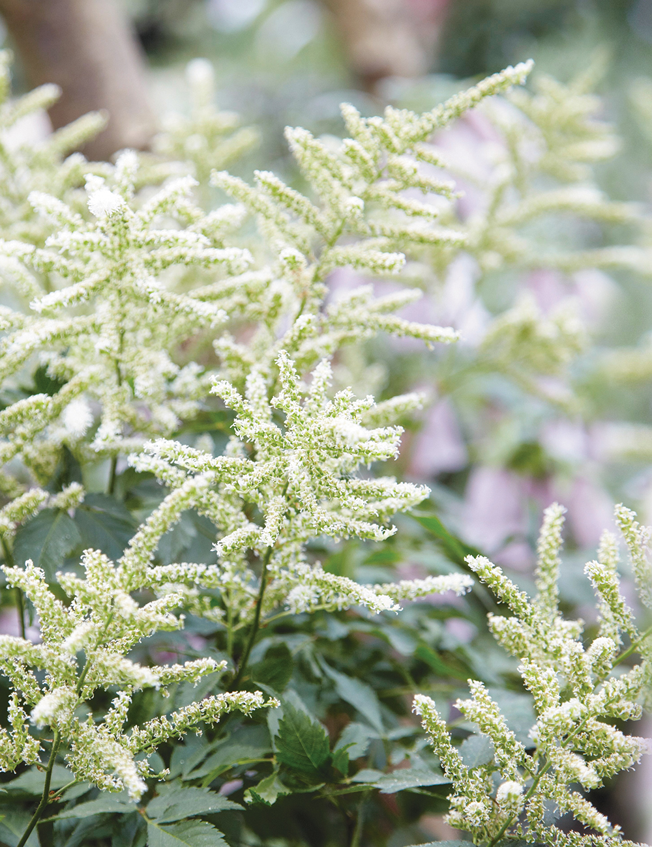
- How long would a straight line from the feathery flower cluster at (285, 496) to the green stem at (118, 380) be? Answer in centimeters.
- Close to 11.5cm.
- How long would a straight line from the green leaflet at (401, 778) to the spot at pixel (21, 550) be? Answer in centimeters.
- Close to 19.2cm.
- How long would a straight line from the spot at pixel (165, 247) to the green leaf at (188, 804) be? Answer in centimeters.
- Close to 23.7cm.
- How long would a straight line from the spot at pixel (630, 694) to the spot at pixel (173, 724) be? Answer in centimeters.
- Close to 18.3cm.
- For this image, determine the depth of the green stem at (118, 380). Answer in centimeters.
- It's 48.4cm away.
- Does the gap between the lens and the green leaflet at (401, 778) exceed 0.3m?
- Yes.
